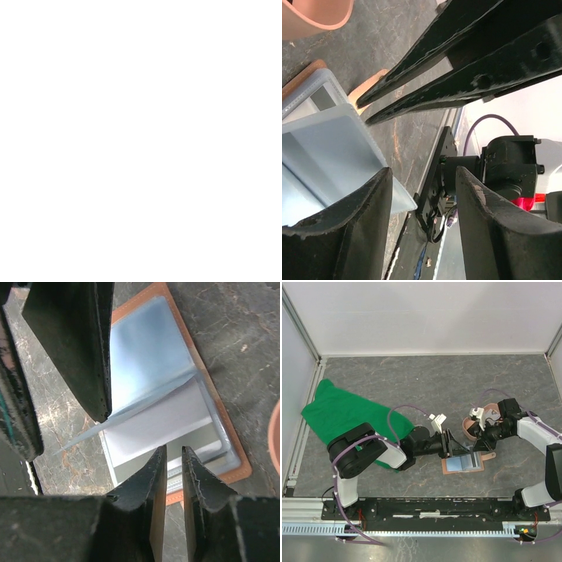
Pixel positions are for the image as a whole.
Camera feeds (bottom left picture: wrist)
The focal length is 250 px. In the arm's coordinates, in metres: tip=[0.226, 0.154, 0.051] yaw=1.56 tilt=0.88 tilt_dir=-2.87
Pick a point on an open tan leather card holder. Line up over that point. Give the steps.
Open tan leather card holder: at (163, 419)
Going straight down, the gripper lands at: (192, 442)
Error right in the image ≈ -0.016 m
Error up in the image ≈ 0.017 m
Image right, in the arm's axes = (cos(yaw), sin(yaw)) = (cos(1.56), sin(1.56)) = (0.011, 1.000)
Image up, in the arm's axes = (-sin(yaw), cos(yaw)) = (-1.000, 0.011)
Move = error right · image right + error up · image up = -0.016 · (0.011, 1.000) + 0.017 · (-1.000, 0.011) = (-0.017, -0.016) m
Target = tip + move = (0.226, 0.154) + (-0.017, -0.016) = (0.209, 0.138) m
Length of the move = √((-0.017)² + (-0.016)²) = 0.023 m
Already lined up (within 0.02 m)? 0.023 ≥ 0.02, so no
